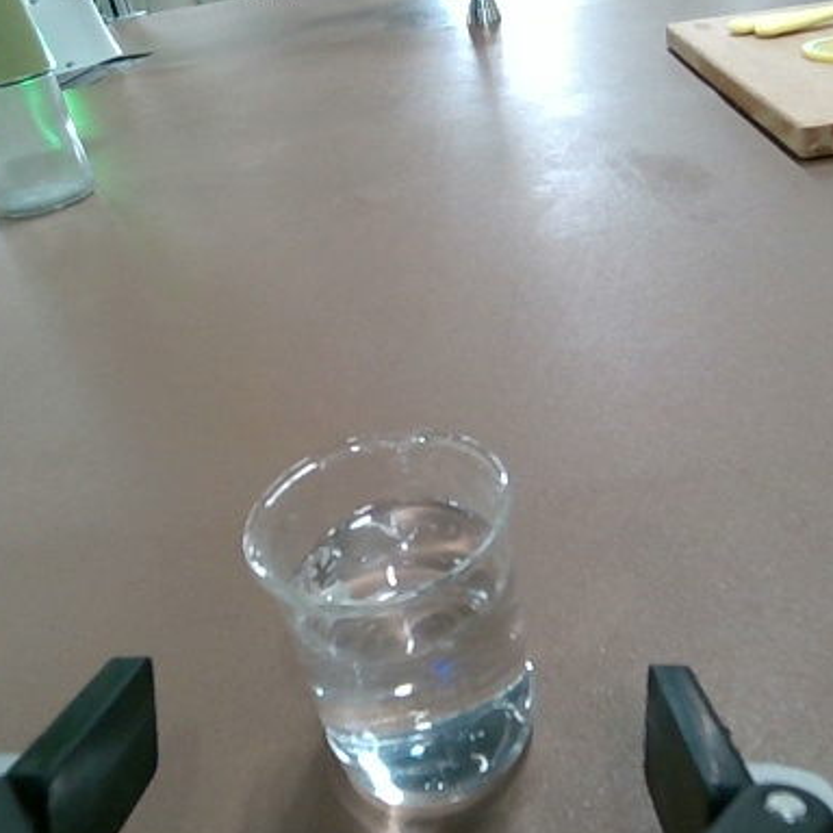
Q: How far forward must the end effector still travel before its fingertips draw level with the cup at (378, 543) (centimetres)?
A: 1.9 cm
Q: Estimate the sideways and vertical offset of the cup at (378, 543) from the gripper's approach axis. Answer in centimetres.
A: 0.7 cm left / 2.1 cm up
